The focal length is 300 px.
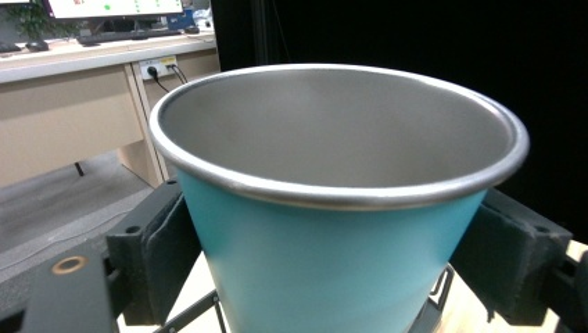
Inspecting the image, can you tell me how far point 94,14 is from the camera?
144.1 centimetres

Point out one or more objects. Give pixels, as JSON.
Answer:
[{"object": "cup", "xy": [340, 208]}]

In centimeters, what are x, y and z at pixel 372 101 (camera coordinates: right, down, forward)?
(2.9, -2.4, 11.2)

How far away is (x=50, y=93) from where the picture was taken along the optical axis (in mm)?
1134

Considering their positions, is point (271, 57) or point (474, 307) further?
point (271, 57)

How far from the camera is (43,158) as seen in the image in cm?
119.1

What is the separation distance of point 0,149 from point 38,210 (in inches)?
23.37

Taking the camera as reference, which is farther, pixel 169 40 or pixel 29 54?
pixel 169 40

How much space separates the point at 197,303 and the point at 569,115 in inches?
35.14

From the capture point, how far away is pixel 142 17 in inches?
62.24

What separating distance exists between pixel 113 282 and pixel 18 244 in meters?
1.759

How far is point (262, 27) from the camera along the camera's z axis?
3.835ft

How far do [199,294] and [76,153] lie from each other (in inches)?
51.07

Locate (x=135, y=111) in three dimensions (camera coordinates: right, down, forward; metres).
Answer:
(-0.738, -0.256, 1.391)

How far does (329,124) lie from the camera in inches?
4.88

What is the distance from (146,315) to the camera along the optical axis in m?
0.070

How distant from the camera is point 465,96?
0.084 metres

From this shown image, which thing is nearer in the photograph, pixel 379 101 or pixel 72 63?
pixel 379 101
